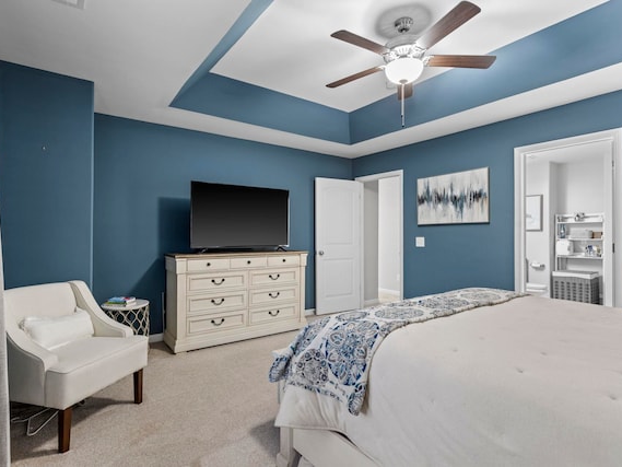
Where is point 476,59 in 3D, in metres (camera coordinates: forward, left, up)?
(2.45, -1.14, 1.20)

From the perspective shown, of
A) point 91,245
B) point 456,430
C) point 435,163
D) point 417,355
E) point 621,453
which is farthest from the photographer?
point 435,163

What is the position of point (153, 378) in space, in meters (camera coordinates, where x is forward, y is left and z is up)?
(2.78, 1.25, -1.16)

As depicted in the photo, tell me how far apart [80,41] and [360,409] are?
268cm

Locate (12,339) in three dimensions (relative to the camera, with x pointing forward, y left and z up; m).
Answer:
(1.84, 1.58, -0.56)

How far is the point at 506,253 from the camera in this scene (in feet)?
12.0

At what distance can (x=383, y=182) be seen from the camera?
700cm

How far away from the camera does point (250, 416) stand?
222cm

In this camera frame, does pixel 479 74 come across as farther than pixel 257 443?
Yes

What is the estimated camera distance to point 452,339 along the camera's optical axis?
1452 millimetres

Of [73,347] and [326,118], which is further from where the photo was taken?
[326,118]

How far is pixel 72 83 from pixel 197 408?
2606mm

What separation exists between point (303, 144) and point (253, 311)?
7.36 feet

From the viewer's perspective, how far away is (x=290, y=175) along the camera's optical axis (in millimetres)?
4819

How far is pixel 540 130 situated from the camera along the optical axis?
3.40 metres

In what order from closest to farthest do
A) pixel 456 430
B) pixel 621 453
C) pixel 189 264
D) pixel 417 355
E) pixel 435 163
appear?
pixel 621 453, pixel 456 430, pixel 417 355, pixel 189 264, pixel 435 163

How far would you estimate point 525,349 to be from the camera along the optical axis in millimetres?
1343

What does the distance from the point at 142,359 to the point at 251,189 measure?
2.27 meters

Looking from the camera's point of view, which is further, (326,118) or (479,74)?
(326,118)

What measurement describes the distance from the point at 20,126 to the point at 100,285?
1.64m

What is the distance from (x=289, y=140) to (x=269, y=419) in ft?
10.7

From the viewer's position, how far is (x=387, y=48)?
245cm

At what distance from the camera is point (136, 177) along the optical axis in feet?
12.1
